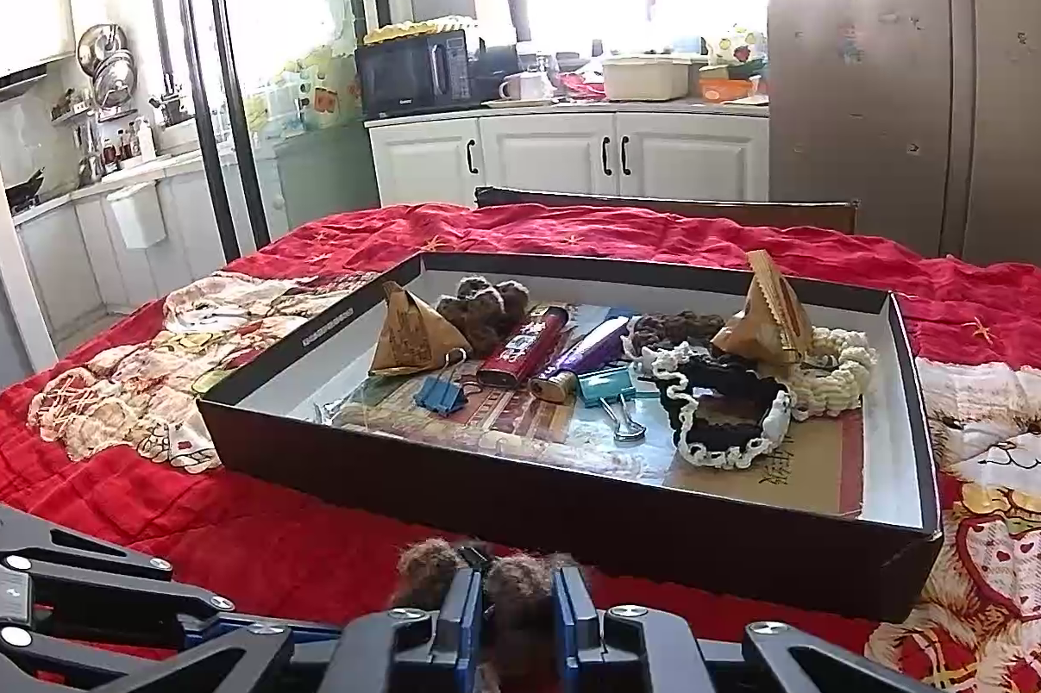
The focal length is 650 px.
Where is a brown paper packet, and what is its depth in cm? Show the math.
Pixel: (419, 338)
Edge pixels: (382, 328), (467, 343)
Apparent span = sqrt((467 - 382)^2 + (343 - 328)^2) = 86 px
Real span: about 4.9 cm
Depth = focal length * real span / apparent span = 650 * 4.9 / 86 = 37.0 cm
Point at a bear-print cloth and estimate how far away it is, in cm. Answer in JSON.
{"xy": [271, 548], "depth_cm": 25.6}
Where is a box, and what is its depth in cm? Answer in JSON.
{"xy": [831, 525], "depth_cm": 17.7}
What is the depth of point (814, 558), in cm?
18.6
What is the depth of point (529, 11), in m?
2.03
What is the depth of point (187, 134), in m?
2.97
